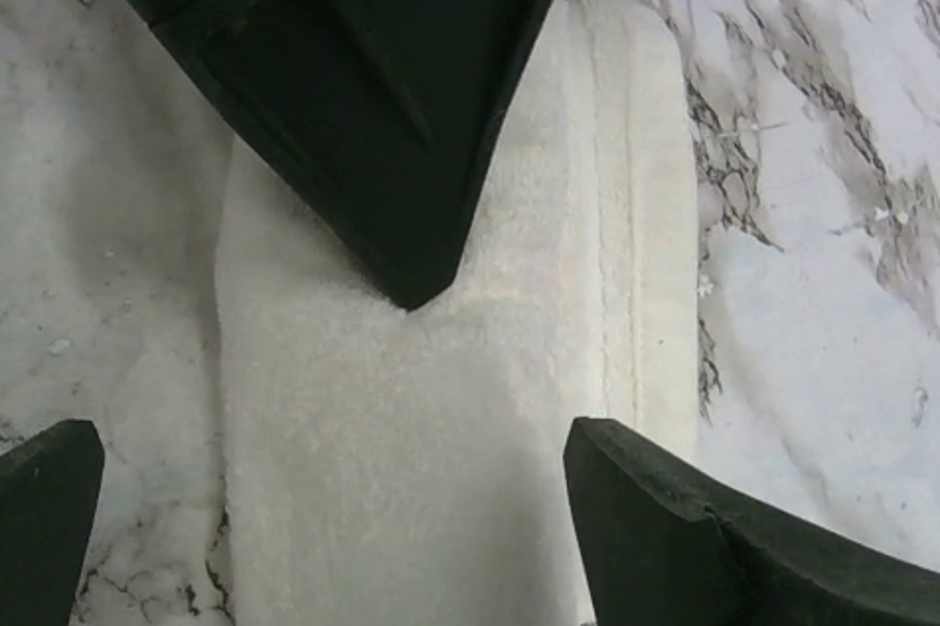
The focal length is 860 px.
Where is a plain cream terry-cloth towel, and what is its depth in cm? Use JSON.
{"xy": [411, 595], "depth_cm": 16.8}
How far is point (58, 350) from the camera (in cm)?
18.8
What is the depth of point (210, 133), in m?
0.203
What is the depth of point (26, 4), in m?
0.193
